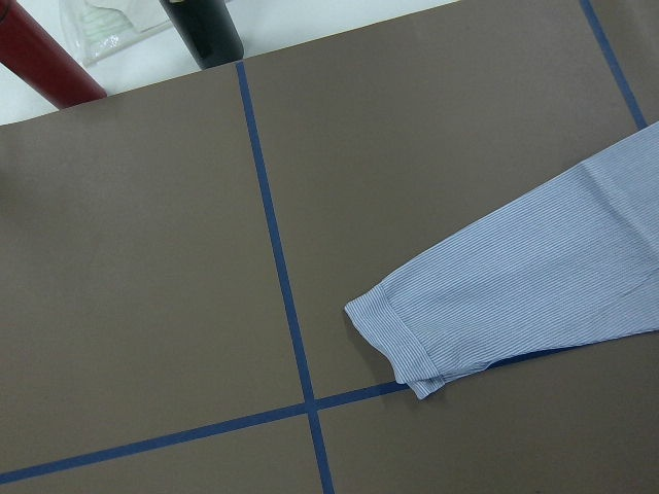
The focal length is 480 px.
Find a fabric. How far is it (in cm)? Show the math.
Position in the image: (557, 270)
Opposite edges: (498, 209), (574, 346)
Size in pixels = √((574 − 498)² + (346 − 209)²) = 157 px
Actual size ≈ 15.0 cm
Depth = focal length × actual size ÷ size in pixels = 480 × 15.0 ÷ 157 = 45.9 cm
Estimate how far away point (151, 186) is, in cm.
54.0
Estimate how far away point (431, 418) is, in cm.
45.1
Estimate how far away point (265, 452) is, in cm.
45.8
